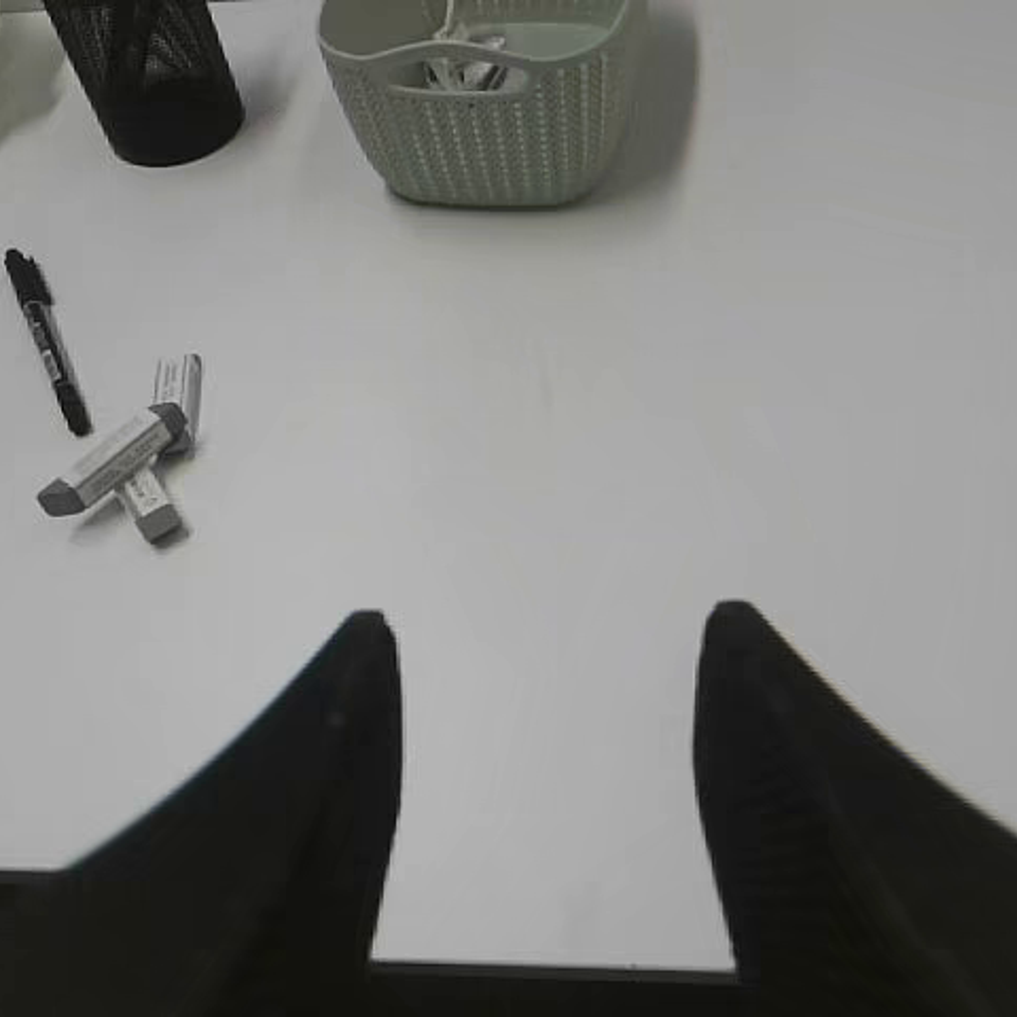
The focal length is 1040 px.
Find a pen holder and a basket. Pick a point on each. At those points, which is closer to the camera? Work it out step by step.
Pen holder: pixel (149, 62), depth ≈ 54.9 cm
Basket: pixel (537, 143), depth ≈ 49.0 cm
Depths: 49.0 < 54.9
Closer: basket
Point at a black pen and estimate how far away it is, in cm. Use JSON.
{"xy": [32, 291], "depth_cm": 51.1}
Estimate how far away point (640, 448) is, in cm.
42.7
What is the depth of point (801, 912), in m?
0.08
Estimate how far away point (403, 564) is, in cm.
40.1
